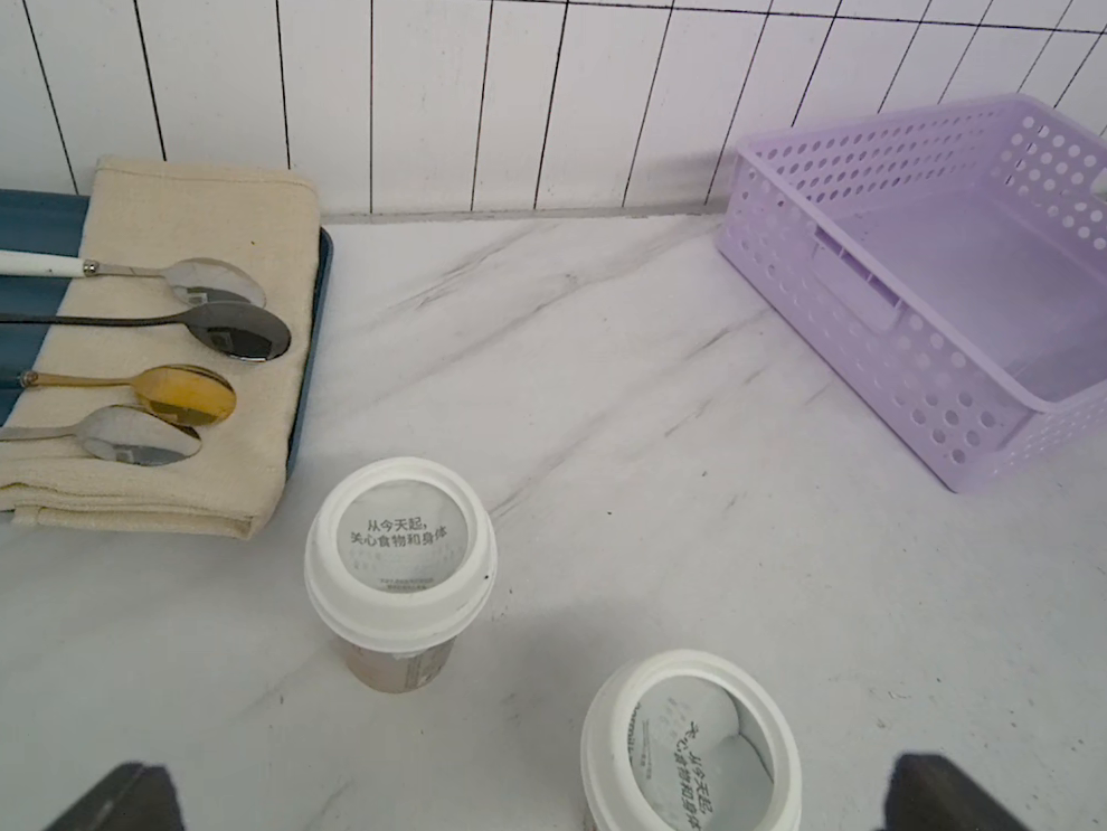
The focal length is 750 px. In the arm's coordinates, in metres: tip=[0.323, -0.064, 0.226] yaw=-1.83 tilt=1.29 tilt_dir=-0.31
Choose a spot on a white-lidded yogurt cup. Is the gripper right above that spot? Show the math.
White-lidded yogurt cup: at (691, 752)
Where the gripper would land: below the image
Offset right in the image ≈ 0.084 m
Offset up in the image ≈ 0.063 m
Image right, in the arm's axes = (cos(yaw), sin(yaw)) = (cos(-1.83), sin(-1.83)) = (-0.256, -0.967)
Image up, in the arm's axes = (-sin(yaw), cos(yaw)) = (0.967, -0.256)
Move = offset right · image right + offset up · image up = 0.084 · (-0.256, -0.967) + 0.063 · (0.967, -0.256) = (0.039, -0.097) m
Target = tip + move = (0.323, -0.064) + (0.039, -0.097) = (0.362, -0.161) m
Distance to move = √(0.039² + (-0.097)²) = 0.105 m
Lined up (within 0.02 m)? 0.105 ≥ 0.02, so no
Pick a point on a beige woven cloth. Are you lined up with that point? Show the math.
Beige woven cloth: at (237, 215)
Where the gripper would land: below the image
Offset right in the image ≈ -0.138 m
Offset up in the image ≈ 0.365 m
Image right, in the arm's axes = (cos(yaw), sin(yaw)) = (cos(-1.83), sin(-1.83)) = (-0.256, -0.967)
Image up, in the arm's axes = (-sin(yaw), cos(yaw)) = (0.967, -0.256)
Move = offset right · image right + offset up · image up = -0.138 · (-0.256, -0.967) + 0.365 · (0.967, -0.256) = (0.388, 0.040) m
Target = tip + move = (0.323, -0.064) + (0.388, 0.040) = (0.711, -0.024) m
Distance to move = √(0.388² + 0.040²) = 0.390 m
Lined up (within 0.02 m)? 0.390 ≥ 0.02, so no
